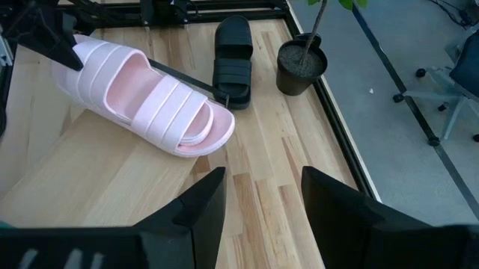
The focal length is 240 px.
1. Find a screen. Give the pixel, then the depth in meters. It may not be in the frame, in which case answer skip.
skip
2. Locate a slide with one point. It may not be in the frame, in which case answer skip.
(142, 89)
